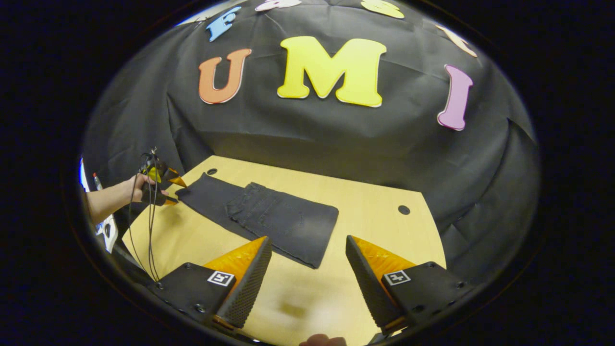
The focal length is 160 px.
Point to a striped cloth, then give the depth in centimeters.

The camera can't see the striped cloth from here.

